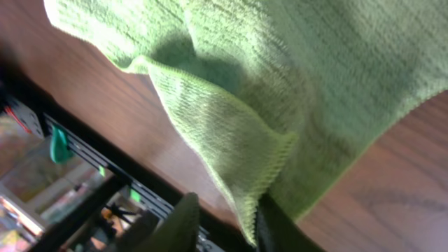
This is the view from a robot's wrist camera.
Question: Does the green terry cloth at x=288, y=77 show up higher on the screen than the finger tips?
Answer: Yes.

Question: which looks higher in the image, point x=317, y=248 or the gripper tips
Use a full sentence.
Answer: The gripper tips are higher in the image.

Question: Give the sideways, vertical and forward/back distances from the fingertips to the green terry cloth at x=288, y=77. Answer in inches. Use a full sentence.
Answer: Along the gripper's own axes, the green terry cloth at x=288, y=77 is offset from the fingertips by 1.5 in to the right, 1.6 in up and 2.4 in forward.

